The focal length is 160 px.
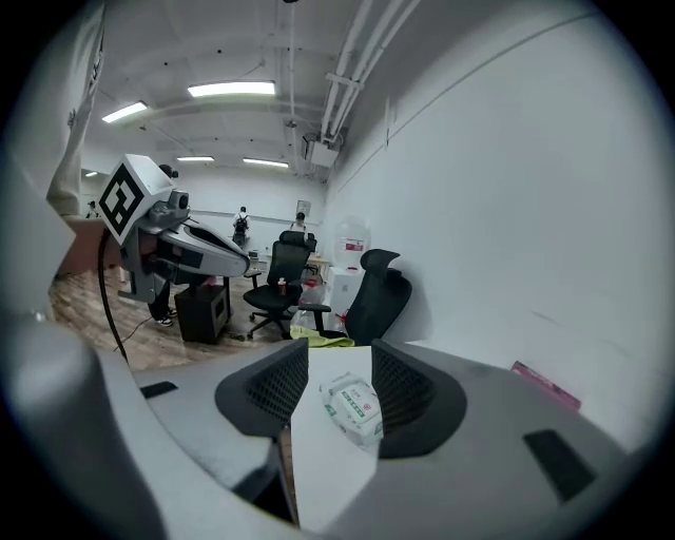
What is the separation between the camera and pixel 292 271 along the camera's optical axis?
1.881 m

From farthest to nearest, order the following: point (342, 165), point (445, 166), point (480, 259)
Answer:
point (342, 165), point (445, 166), point (480, 259)

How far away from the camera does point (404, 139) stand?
1.008 meters

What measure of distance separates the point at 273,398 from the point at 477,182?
0.834m

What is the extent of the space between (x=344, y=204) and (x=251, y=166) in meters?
4.160

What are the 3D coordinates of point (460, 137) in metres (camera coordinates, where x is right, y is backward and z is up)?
(0.583, -0.535, 0.621)

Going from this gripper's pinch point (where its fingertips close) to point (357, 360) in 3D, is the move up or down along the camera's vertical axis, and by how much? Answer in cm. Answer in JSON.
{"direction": "down", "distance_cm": 29.0}

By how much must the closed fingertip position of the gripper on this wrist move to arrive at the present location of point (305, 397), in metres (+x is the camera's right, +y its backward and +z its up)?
(-0.086, -0.244, -0.298)

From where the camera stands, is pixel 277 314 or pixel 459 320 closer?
pixel 459 320

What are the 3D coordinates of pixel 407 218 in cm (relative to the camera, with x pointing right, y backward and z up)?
(43.4, -96.0, 30.2)

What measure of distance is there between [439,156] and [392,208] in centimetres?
50.7

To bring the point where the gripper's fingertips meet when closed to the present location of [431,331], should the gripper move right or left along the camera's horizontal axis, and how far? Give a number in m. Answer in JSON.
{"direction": "right", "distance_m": 0.442}

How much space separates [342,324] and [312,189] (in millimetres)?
5009

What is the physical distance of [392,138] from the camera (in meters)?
1.188

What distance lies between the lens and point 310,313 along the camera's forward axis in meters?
1.493

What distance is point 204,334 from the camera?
4.052ft

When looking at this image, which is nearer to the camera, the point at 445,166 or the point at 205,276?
the point at 205,276

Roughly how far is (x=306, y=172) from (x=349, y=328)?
5.183m

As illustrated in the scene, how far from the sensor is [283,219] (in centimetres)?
518.4

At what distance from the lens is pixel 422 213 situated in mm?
825

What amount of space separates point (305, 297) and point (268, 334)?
2.055ft

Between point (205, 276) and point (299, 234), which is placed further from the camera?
point (299, 234)

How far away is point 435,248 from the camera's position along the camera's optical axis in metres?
0.719

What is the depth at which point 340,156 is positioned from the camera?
3.595 meters

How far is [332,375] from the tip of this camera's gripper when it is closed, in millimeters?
447

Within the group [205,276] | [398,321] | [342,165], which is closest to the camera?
[205,276]

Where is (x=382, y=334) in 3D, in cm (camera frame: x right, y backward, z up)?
(22.0, -77.8, -36.0)
